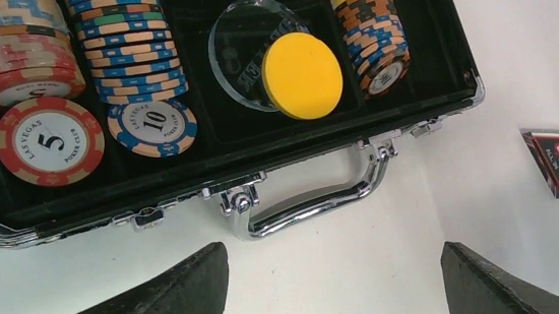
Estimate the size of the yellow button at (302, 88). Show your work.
Real size ≈ 5.0 cm
Edge pixels: (302, 33), (302, 119)
Size in the image = 119 - 33 = 86 px
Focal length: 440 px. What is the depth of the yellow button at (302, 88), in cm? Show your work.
Distance from the camera = focal length · real size / size in the image = 440 · 5.0 / 86 = 25.6 cm
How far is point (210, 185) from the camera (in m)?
0.206
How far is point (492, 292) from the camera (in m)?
0.102
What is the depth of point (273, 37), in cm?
24.8
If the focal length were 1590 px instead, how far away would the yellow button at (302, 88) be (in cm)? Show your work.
Distance from the camera = focal length · real size / size in the image = 1590 · 5.0 / 86 = 92.4 cm
